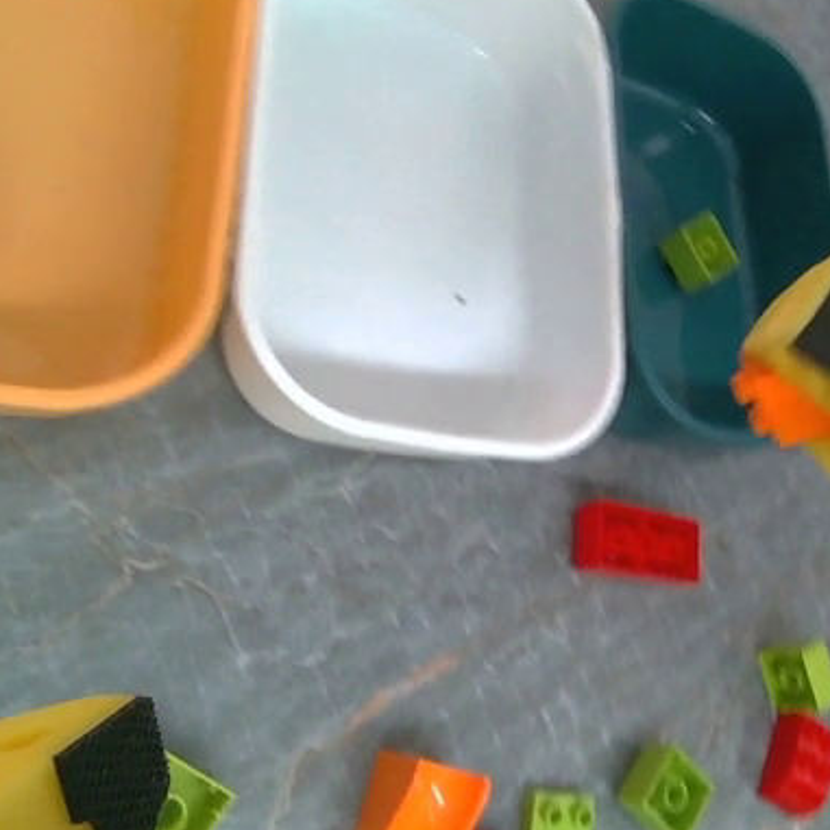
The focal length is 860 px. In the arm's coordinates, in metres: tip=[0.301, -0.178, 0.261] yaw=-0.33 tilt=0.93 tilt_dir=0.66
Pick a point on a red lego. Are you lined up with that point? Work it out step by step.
Red lego: at (619, 539)
Spot straight below the gripper: (114, 694)
Error right in the picture ≈ 0.208 m
Error up in the picture ≈ 0.067 m
Picture right, in the arm's axes = (cos(yaw), sin(yaw)) = (cos(-0.33), sin(-0.33)) = (0.946, -0.324)
Picture up, in the arm's axes = (-sin(yaw), cos(yaw)) = (0.324, 0.946)
Move = error right × picture right + error up × picture up = 0.208 × (0.946, -0.324) + 0.067 × (0.324, 0.946) = (0.218, -0.004) m
Goal = tip + move = (0.301, -0.178) + (0.218, -0.004) = (0.519, -0.182) m
Distance to move = √(0.218² + (-0.004)²) = 0.218 m
Lined up (within 0.02 m)? 0.218 ≥ 0.02, so no
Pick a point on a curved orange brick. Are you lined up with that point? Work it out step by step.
Curved orange brick: at (421, 807)
Spot straight below the gripper: (114, 694)
Error right in the picture ≈ 0.104 m
Error up in the picture ≈ -0.041 m
Picture right, in the arm's axes = (cos(yaw), sin(yaw)) = (cos(-0.33), sin(-0.33)) = (0.946, -0.324)
Picture up, in the arm's axes = (-sin(yaw), cos(yaw)) = (0.324, 0.946)
Move = error right × picture right + error up × picture up = 0.104 × (0.946, -0.324) + (-0.041) × (0.324, 0.946) = (0.085, -0.072) m
Goal = tip + move = (0.301, -0.178) + (0.085, -0.072) = (0.386, -0.250) m
Distance to move = √(0.085² + (-0.072)²) = 0.111 m
Lined up (within 0.02 m)? 0.111 ≥ 0.02, so no
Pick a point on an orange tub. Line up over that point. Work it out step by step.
Orange tub: at (79, 29)
Spot straight below the gripper: (114, 694)
Error right in the picture ≈ -0.044 m
Error up in the picture ≈ 0.249 m
Picture right, in the arm's axes = (cos(yaw), sin(yaw)) = (cos(-0.33), sin(-0.33)) = (0.946, -0.324)
Picture up, in the arm's axes = (-sin(yaw), cos(yaw)) = (0.324, 0.946)
Move = error right × picture right + error up × picture up = -0.044 × (0.946, -0.324) + 0.249 × (0.324, 0.946) = (0.039, 0.250) m
Goal = tip + move = (0.301, -0.178) + (0.039, 0.250) = (0.340, 0.072) m
Distance to move = √(0.039² + 0.250²) = 0.253 m
Lined up before moving (within 0.02 m)? 0.253 ≥ 0.02, so no
